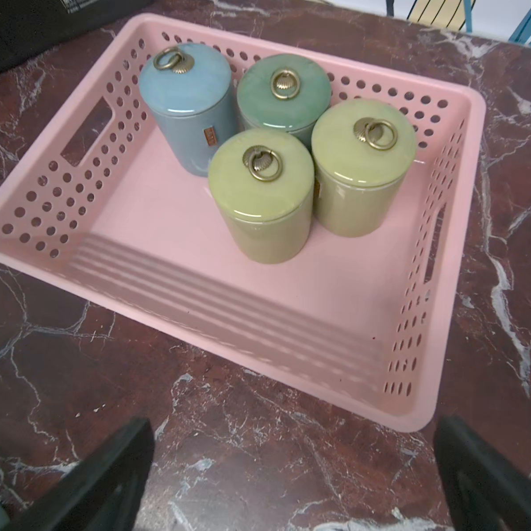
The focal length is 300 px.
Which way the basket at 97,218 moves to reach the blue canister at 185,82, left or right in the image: right.
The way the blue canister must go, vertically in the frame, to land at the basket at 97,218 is down.
